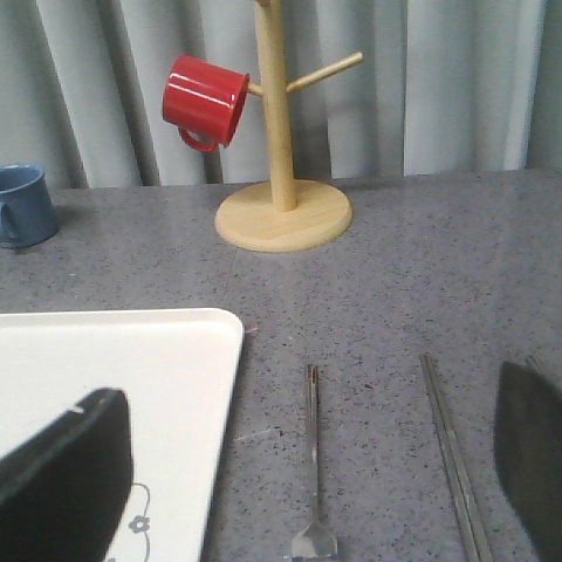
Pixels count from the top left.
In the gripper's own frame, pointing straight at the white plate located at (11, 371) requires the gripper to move down.
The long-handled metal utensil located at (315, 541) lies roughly 232 mm from the fingertips.
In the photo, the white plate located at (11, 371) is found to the left of the gripper.
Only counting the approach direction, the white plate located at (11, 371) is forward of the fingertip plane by 285 mm.
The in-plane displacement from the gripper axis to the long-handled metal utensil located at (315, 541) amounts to 1 mm right and 180 mm down.
